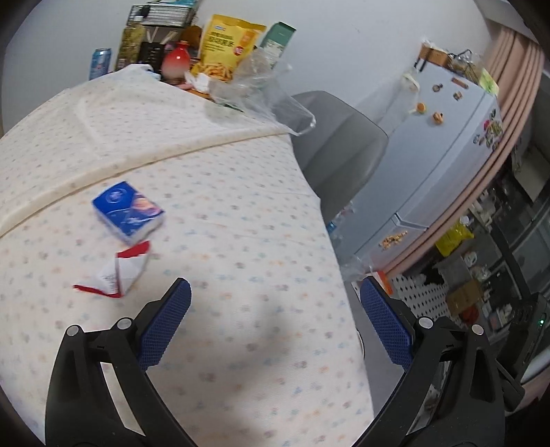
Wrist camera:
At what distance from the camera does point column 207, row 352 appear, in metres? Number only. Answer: 0.150
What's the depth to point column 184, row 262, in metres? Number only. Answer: 0.197
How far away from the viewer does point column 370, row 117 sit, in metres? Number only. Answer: 1.064
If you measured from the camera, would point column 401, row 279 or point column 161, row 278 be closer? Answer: point column 161, row 278
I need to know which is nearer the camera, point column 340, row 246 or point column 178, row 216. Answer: point column 178, row 216
